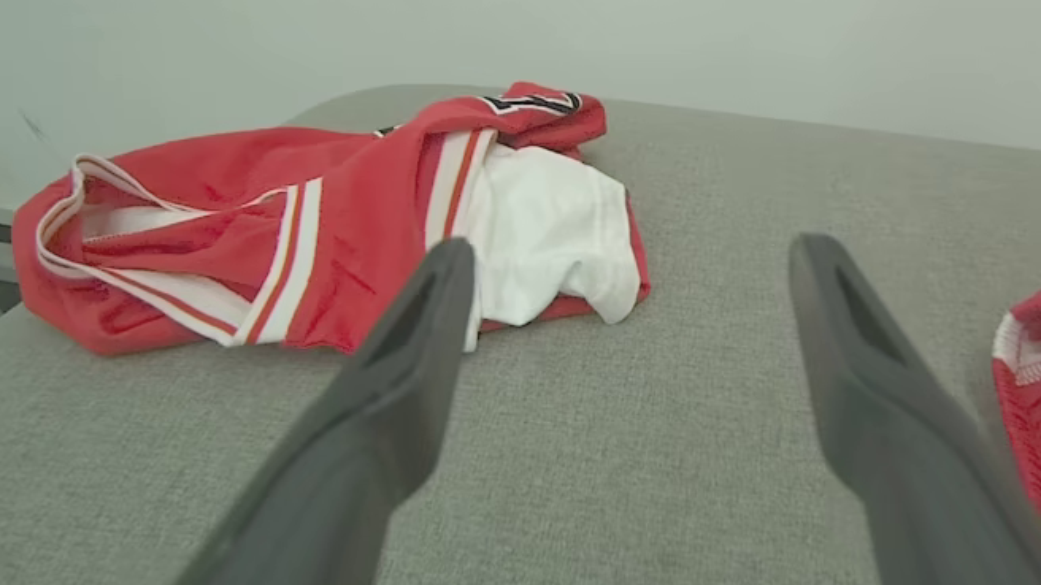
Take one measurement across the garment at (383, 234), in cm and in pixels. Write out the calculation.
Actual size ≈ 25.0 cm
Edges: (23, 293), (623, 195)
Size in pixels = √((623 - 23)² + (293 - 195)²) = 608 px
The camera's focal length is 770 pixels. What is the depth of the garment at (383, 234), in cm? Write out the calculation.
Distance = focal length × actual size / size in pixels = 770 × 25.0 / 608 = 31.7 cm
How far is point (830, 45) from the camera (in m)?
0.681
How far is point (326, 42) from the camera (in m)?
0.750
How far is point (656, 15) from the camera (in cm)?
69.3
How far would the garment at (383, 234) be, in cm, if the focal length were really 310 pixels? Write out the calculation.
Distance = focal length × actual size / size in pixels = 310 × 25.0 / 608 = 12.7 cm
